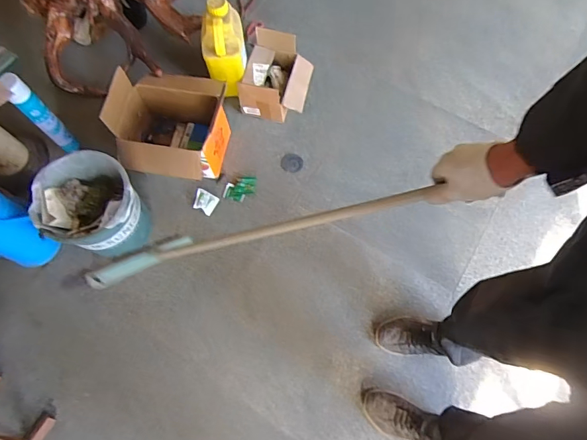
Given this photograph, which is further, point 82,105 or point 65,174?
point 82,105

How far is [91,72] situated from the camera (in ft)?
5.069

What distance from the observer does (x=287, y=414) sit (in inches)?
44.90

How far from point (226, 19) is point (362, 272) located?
91.9 cm

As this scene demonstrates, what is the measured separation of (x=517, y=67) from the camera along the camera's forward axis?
1.577m

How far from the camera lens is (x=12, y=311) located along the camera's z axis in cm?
119.8

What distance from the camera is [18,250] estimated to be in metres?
1.176

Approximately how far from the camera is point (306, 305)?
125.6cm

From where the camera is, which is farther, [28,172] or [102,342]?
[28,172]

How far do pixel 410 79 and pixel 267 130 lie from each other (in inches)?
23.03

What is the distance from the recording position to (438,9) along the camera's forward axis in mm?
1689

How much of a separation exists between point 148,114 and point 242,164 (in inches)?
14.91

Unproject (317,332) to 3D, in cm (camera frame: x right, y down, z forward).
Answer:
(6.9, 33.2, 122.9)

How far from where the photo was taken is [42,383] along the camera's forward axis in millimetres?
1169

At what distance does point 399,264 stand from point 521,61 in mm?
961

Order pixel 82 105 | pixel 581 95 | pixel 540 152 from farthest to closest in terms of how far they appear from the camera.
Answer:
pixel 82 105
pixel 540 152
pixel 581 95

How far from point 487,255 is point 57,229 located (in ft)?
4.122

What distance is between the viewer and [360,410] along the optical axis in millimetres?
1142

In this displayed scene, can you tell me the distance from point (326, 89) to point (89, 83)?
0.868 meters

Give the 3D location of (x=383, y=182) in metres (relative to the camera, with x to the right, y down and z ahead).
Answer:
(0.303, -0.125, 1.392)

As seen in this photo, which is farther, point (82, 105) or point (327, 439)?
point (82, 105)

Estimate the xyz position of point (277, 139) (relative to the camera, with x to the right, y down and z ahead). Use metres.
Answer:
(-0.057, -0.285, 1.472)

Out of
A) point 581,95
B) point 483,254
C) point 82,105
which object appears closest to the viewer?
point 581,95
